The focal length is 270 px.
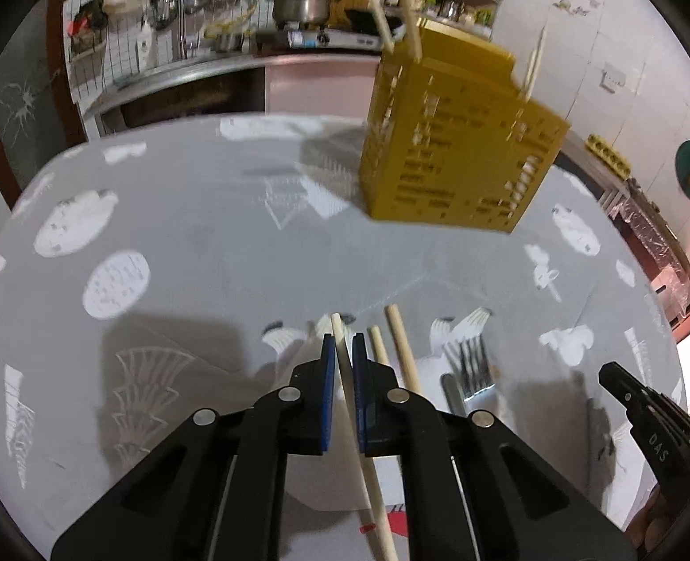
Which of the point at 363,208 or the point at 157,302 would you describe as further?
the point at 363,208

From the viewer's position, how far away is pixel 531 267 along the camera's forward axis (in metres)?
0.21

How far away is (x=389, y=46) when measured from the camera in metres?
0.14

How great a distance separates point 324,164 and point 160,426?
248mm

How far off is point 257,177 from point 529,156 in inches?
9.10

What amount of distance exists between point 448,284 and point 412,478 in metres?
0.15

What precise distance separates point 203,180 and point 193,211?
0.143 feet

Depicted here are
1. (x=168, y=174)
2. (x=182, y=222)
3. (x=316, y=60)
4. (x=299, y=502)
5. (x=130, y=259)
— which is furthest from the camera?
(x=316, y=60)

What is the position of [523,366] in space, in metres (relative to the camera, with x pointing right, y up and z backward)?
(0.121, -0.059, -0.151)

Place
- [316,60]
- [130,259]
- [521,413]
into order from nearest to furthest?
[521,413] < [130,259] < [316,60]

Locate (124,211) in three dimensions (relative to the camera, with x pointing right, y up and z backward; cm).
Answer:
(-19.7, 6.1, -18.0)

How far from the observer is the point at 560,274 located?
0.693 ft

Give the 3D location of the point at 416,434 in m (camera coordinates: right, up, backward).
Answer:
(0.017, -0.037, -0.057)

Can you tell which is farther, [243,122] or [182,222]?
[243,122]

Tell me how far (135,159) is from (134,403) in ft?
0.90

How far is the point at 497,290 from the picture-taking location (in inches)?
7.35

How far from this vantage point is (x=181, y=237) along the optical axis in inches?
6.84

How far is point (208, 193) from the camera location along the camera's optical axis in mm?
203

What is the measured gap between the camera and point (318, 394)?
0.08m

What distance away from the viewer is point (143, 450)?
9.1cm

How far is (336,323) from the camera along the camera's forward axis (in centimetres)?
15.1

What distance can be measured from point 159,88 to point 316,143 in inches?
27.05

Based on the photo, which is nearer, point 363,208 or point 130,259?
point 130,259
